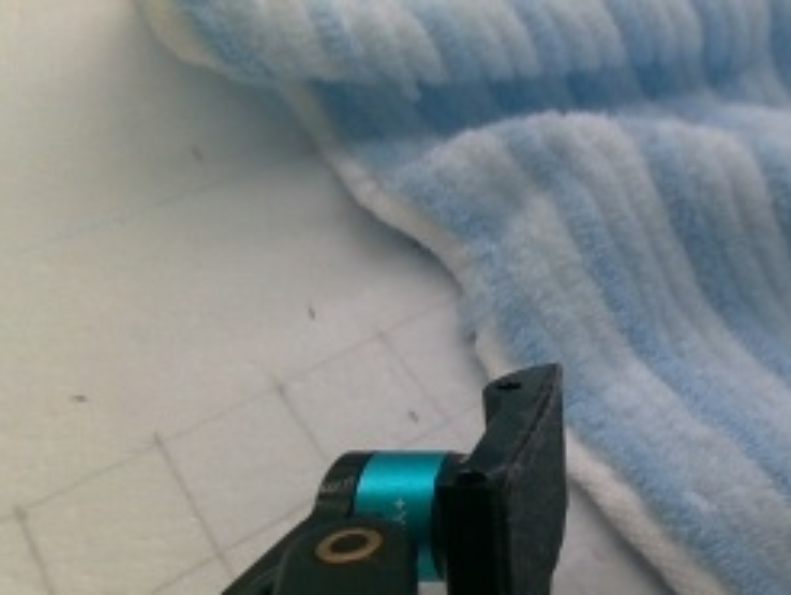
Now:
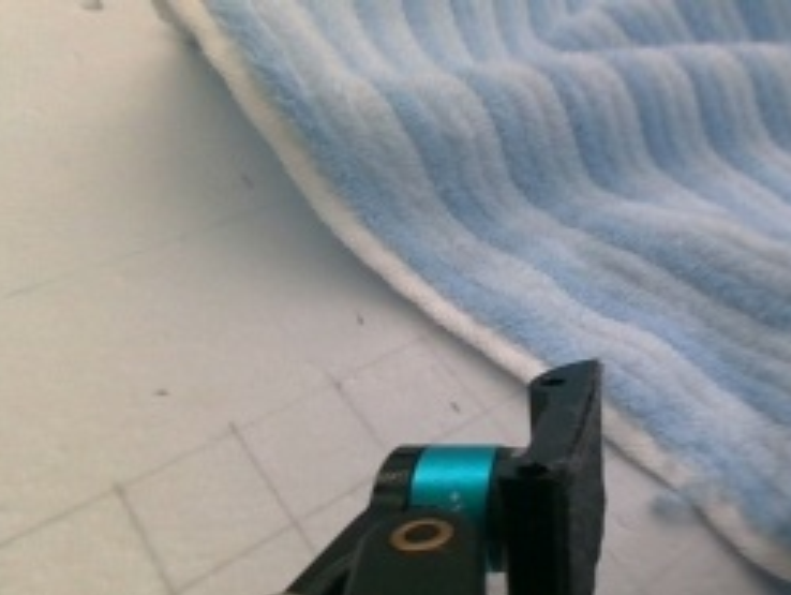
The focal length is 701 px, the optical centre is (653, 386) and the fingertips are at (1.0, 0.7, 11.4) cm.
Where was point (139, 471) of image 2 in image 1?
[46, 491]
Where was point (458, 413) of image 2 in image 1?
[415, 422]
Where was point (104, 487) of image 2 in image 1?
[4, 510]
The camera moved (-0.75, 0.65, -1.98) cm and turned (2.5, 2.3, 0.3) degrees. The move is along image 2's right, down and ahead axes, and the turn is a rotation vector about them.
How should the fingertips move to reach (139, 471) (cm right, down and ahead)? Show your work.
Match in image 1: (46, 491)
Lens distortion: small
Without the rotation = (46, 491) rotated by (-2.5, -2.3, -0.3) degrees = (-9, 530)
Shift in x = -9 - 139 = -148 px
Pixels from centre = -9 - 653 = -662 px
Depth = (focal length × move right - pixels from centre × move ahead) / shift = (701 × (-0.75) - (-662) × (-1.98)) / (-148) = (-525.75 - 1310.76) / (-148) = -1836.51 / (-148) = 12.4 cm
Right of the camera = (x - centre x) × depth / focal length = (139 - 653) × 12.4 / 701 = -9.1 cm
Down from the camera = (y - centre y) × depth / focal length = (471 - 386) × 12.4 / 701 = 1.5 cm
Offset = (right, down, depth) - fingertips = (-9.1, 1.5, 12.4) - (1.0, 0.7, 11.4) = (-10.1, 0.8, 1.0) cm
Between the fingers? no
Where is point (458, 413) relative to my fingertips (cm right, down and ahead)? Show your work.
Match in image 1: (415, 422)
Lens distortion: small
Without the rotation = (415, 422) rotated by (-2.5, -2.3, -0.3) degrees = (383, 455)
Shift in x = 383 - 458 = -75 px
Pixels from centre = 383 - 653 = -270 px
Depth = (focal length × move right - pixels from centre × move ahead) / shift = (701 × (-0.75) - (-270) × (-1.98)) / (-75) = (-525.75 - 534.6) / (-75) = -1060.35 / (-75) = 14.1 cm
Right of the camera = (x - centre x) × depth / focal length = (458 - 653) × 14.1 / 701 = -3.9 cm
Down from the camera = (y - centre y) × depth / focal length = (413 - 386) × 14.1 / 701 = 0.5 cm
Offset = (right, down, depth) - fingertips = (-3.9, 0.5, 14.1) - (1.0, 0.7, 11.4) = (-4.9, -0.2, 2.7) cm
Between the fingers? no
